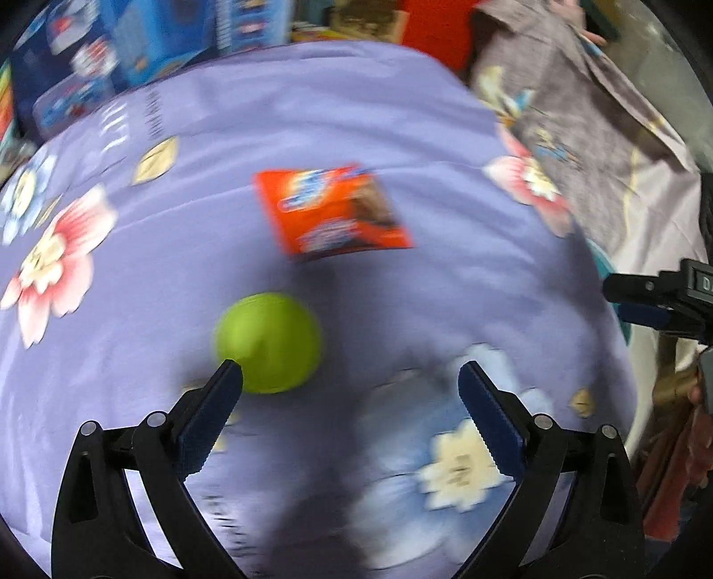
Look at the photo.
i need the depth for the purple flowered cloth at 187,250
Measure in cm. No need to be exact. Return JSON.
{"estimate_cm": 16}
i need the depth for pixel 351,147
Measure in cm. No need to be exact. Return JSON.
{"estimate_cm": 23}
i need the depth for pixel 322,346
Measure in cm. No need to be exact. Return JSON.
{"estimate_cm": 15}
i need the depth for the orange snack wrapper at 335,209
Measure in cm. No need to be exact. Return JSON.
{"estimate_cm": 15}
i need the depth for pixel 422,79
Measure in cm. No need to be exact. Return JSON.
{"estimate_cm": 29}
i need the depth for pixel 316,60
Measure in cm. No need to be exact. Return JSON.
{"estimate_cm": 27}
